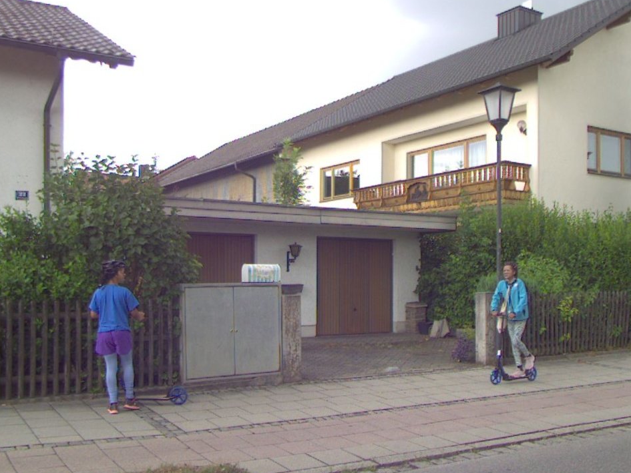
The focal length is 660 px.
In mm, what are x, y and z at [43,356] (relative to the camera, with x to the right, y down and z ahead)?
(-2981, 1261, 6932)

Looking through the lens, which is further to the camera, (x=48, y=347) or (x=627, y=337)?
(x=627, y=337)

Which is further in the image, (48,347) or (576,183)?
(576,183)

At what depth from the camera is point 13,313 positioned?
21.5 feet

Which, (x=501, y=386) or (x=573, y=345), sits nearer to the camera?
(x=501, y=386)

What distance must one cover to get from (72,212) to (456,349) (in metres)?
6.56

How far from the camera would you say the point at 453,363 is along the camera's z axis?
1005 centimetres

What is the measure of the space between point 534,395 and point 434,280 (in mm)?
8478

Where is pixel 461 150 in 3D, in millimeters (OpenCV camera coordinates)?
(4557, -2597, 21253)

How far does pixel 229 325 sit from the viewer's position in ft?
26.3

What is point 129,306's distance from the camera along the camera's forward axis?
670 cm

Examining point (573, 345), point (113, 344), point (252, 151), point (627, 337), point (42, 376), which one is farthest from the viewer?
point (252, 151)

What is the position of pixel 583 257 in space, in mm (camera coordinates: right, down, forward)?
(5242, 405, 13383)

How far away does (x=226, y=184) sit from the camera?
33353 millimetres

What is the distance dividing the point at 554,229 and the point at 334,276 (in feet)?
16.4

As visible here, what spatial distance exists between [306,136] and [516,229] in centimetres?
1383

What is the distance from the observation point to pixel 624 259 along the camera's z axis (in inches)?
500

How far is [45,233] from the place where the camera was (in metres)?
7.44

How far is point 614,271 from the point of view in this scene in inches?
506

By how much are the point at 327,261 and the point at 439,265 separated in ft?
9.62

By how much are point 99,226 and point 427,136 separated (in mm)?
16557

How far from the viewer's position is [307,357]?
1063 cm

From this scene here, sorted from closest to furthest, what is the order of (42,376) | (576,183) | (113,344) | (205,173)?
(113,344), (42,376), (576,183), (205,173)
